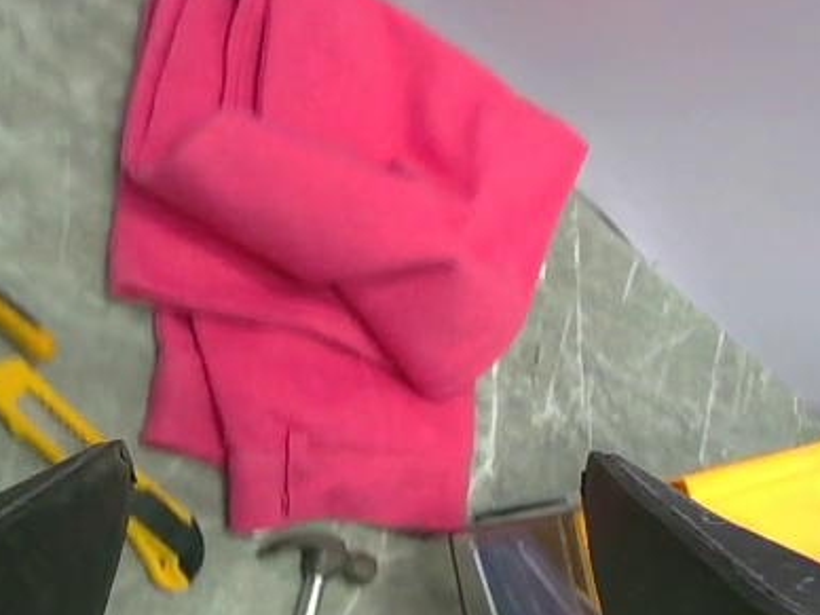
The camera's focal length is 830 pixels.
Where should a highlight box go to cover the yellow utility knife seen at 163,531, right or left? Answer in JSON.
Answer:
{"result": "left"}
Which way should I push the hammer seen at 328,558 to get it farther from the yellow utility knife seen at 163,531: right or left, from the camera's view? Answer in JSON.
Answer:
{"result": "right"}
